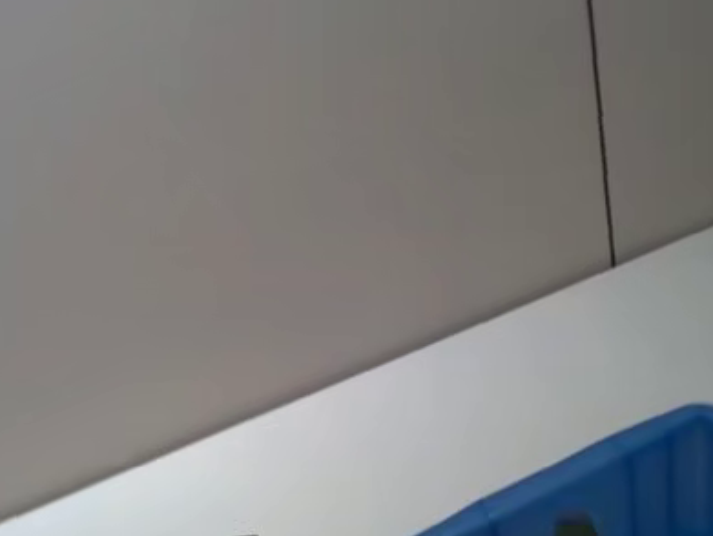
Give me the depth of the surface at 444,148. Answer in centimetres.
54.4 cm
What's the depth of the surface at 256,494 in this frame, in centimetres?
44.7 cm
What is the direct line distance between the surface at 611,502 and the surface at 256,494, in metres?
0.224 m
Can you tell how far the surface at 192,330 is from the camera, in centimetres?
50.5 cm
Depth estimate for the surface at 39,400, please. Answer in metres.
0.476 m
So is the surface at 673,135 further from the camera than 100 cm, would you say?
no
